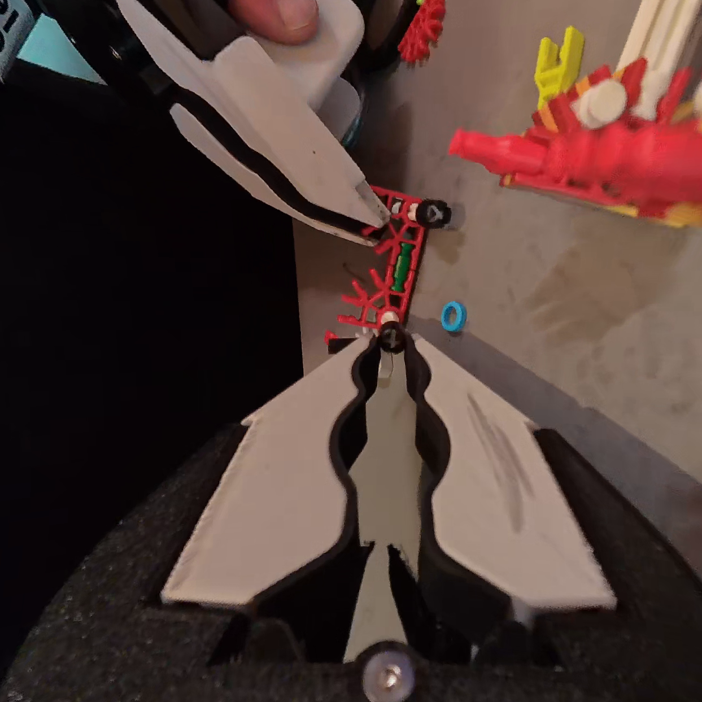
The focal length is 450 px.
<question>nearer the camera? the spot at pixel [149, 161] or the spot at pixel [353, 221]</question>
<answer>the spot at pixel [353, 221]</answer>
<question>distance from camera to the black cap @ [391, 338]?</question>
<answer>136 millimeters</answer>
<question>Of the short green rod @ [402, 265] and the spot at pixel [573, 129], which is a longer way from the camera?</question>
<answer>the short green rod @ [402, 265]</answer>
